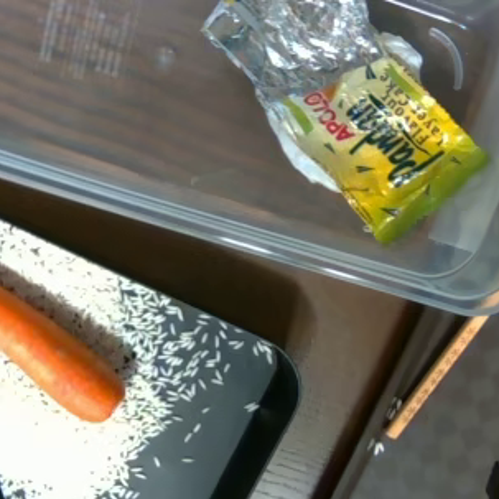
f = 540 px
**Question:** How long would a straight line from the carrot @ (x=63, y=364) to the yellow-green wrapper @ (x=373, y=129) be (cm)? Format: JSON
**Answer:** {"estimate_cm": 18.1}

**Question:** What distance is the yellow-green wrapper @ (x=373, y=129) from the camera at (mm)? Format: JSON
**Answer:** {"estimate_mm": 232}

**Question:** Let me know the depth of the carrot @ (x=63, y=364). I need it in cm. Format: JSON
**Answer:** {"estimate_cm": 26.1}

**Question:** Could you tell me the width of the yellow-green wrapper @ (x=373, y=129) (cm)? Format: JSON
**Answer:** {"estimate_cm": 6.8}

